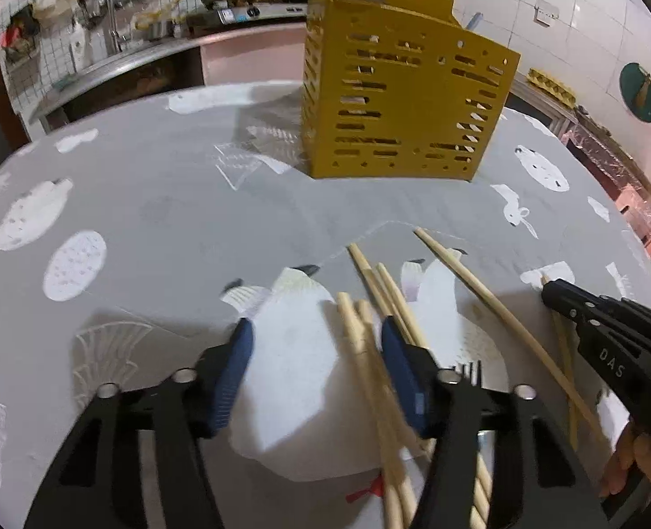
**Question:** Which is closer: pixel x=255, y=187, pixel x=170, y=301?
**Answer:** Pixel x=170, y=301 sits closer.

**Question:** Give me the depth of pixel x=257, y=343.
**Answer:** Maybe 126 mm.

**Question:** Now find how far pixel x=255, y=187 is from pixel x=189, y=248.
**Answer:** About 64 mm apart.

